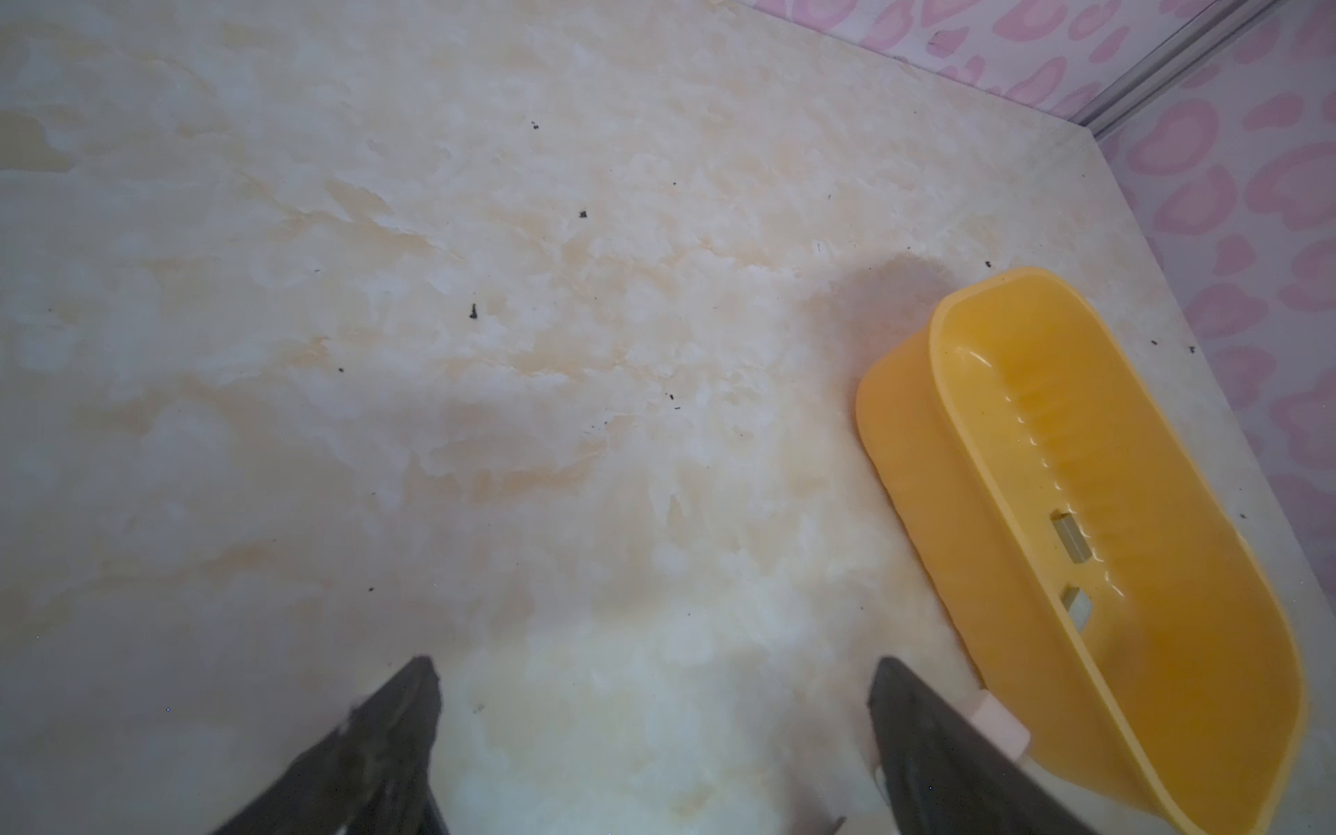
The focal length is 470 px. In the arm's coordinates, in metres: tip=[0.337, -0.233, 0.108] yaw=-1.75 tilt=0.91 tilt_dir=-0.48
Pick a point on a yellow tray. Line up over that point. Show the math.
Yellow tray: at (903, 433)
Going straight down, the gripper lands at: (553, 657)
Offset right in the image: about 0.160 m
Offset up in the image: about 0.092 m
Image right, in the arm's axes = (cos(yaw), sin(yaw)) = (cos(-1.75), sin(-1.75)) = (-0.178, -0.984)
Image up, in the arm's axes = (-sin(yaw), cos(yaw)) = (0.984, -0.178)
Move = offset right * image right + offset up * image up = 0.160 * (-0.178, -0.984) + 0.092 * (0.984, -0.178) = (0.062, -0.174) m
Goal = tip + move = (0.337, -0.233) + (0.062, -0.174) = (0.399, -0.407) m
Distance to move = sqrt(0.062^2 + (-0.174)^2) = 0.185 m
Lined up to begin with (within 0.02 m)? 0.185 >= 0.02, so no
